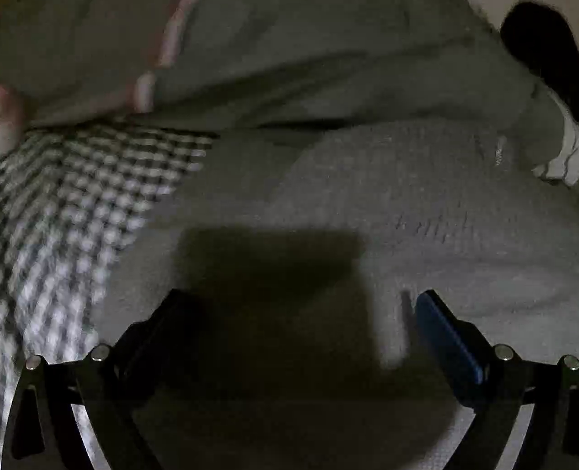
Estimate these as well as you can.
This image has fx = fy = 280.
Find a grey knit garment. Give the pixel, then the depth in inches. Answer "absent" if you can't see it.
(399, 212), 4.7 inches

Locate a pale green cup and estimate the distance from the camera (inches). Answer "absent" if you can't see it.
absent

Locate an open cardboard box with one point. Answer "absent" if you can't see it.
absent

